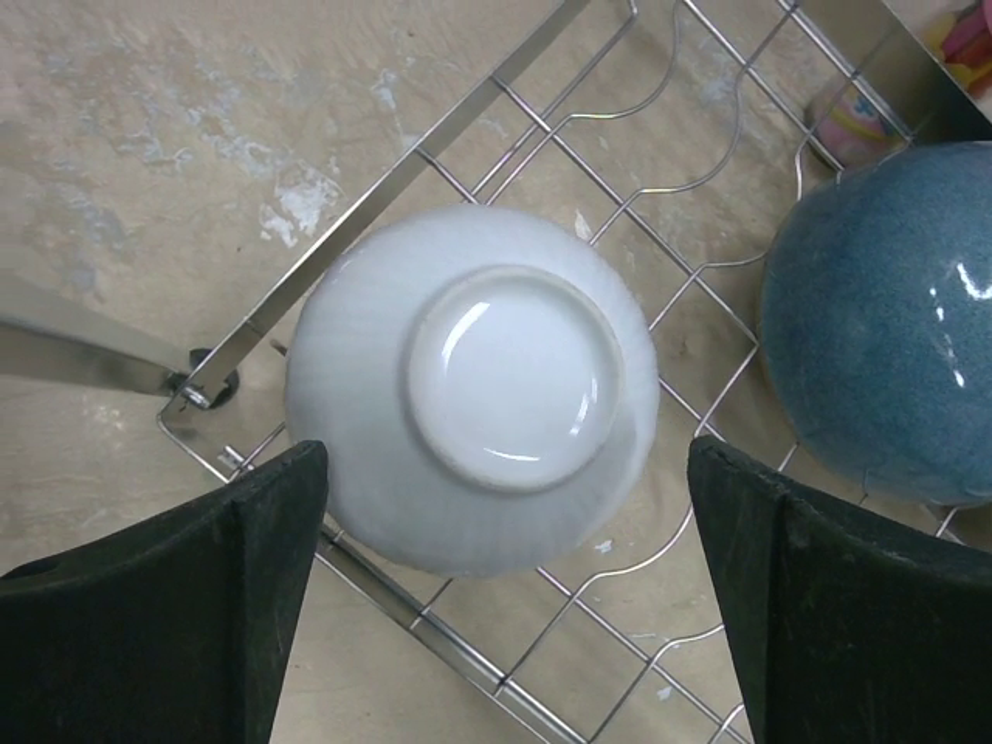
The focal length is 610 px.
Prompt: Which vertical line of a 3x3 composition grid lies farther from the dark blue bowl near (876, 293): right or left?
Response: Left.

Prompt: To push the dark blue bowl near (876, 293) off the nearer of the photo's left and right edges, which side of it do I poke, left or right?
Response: Left.

